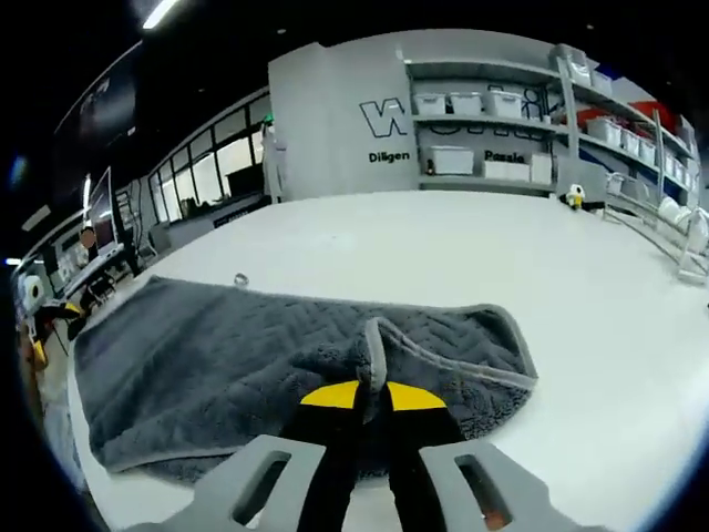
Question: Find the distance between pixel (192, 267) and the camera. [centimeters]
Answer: 45.4 cm

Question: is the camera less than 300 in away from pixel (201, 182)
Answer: yes

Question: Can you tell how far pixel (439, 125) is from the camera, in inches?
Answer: 80.5 in

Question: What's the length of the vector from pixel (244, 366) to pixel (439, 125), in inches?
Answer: 104.7 in

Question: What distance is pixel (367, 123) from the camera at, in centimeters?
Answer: 223.9 cm

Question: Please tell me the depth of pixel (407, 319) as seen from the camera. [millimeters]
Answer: 215 mm

